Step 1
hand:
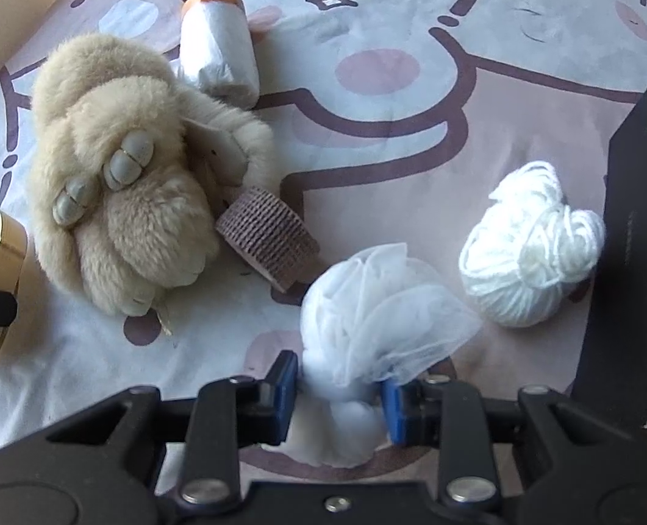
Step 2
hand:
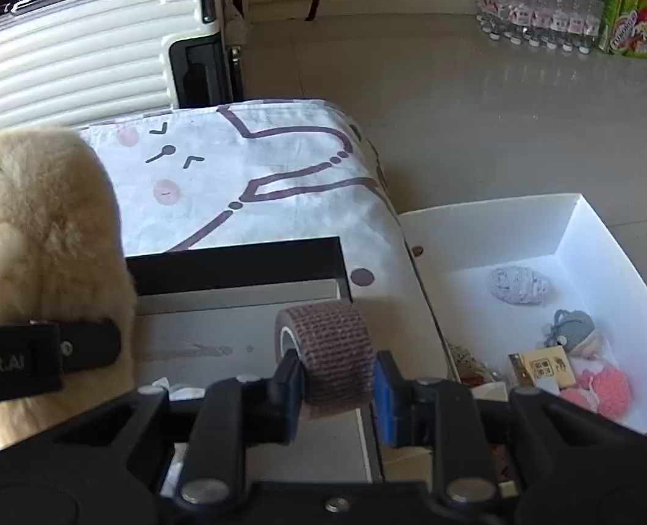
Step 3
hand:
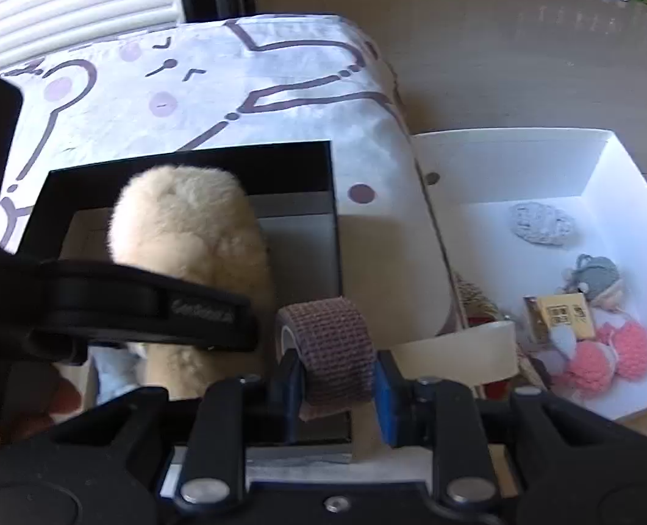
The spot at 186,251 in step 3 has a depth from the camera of 199 millimetres.
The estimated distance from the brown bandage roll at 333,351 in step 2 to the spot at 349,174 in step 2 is 357 millimetres.
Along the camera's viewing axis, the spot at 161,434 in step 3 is 82 millimetres out.
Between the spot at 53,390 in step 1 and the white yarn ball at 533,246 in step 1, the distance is 241 millimetres.
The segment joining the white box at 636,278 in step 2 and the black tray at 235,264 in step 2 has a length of 432 millimetres.
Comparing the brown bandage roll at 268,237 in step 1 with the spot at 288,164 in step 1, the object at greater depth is the spot at 288,164 in step 1.
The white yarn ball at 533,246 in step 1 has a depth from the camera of 168 millimetres.
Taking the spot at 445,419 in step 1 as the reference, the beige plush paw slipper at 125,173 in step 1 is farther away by 97 millimetres.
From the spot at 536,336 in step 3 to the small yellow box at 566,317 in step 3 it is 40 millimetres.
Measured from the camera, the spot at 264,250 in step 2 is 313 millimetres away.
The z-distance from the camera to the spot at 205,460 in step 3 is 64 millimetres.
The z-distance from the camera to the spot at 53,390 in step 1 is 203 millimetres.
